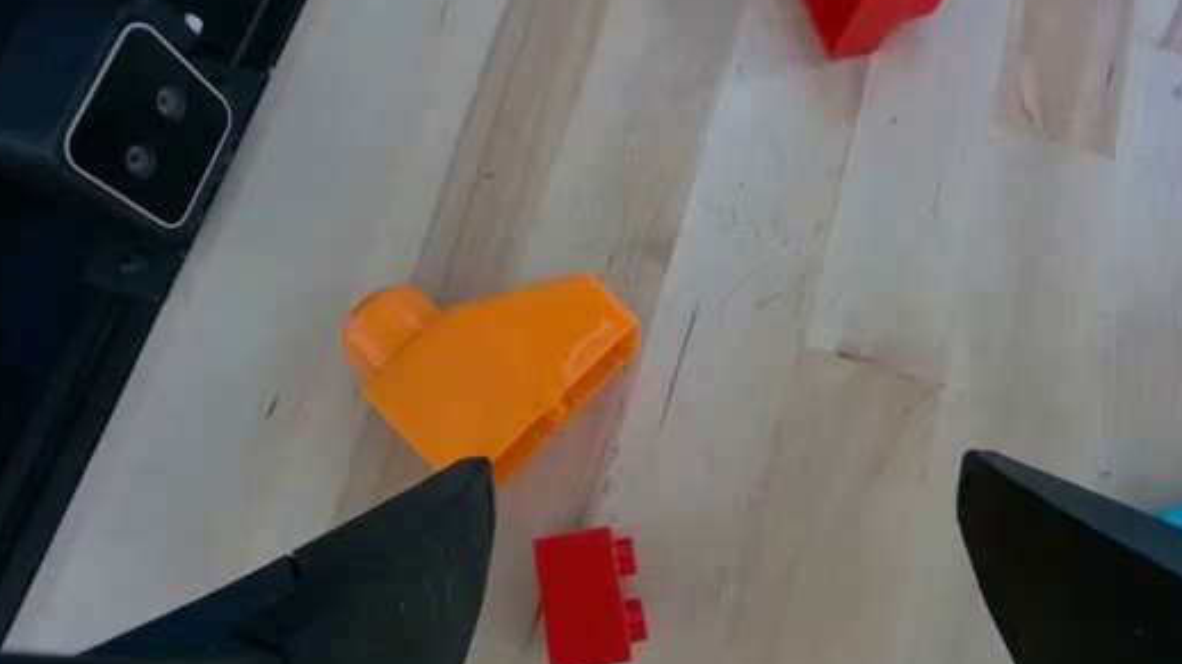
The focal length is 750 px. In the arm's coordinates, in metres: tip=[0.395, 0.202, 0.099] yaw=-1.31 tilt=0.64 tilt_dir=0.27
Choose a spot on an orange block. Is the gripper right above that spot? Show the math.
Orange block: pixel (498, 375)
Spot straight below the gripper: (713, 539)
Offset right in the picture ≈ -0.055 m
Offset up in the picture ≈ 0.038 m
Picture right, in the arm's axes = (cos(yaw), sin(yaw)) = (cos(-1.31), sin(-1.31)) = (0.258, -0.966)
Picture up, in the arm's axes = (-sin(yaw), cos(yaw)) = (0.966, 0.258)
Move = offset right × picture right + offset up × picture up = -0.055 × (0.258, -0.966) + 0.038 × (0.966, 0.258) = (0.023, 0.063) m
Goal = tip + move = (0.395, 0.202) + (0.023, 0.063) = (0.418, 0.265) m
Distance to move = √(0.023² + 0.063²) = 0.067 m
Lined up (within 0.02 m)? 0.067 ≥ 0.02, so no
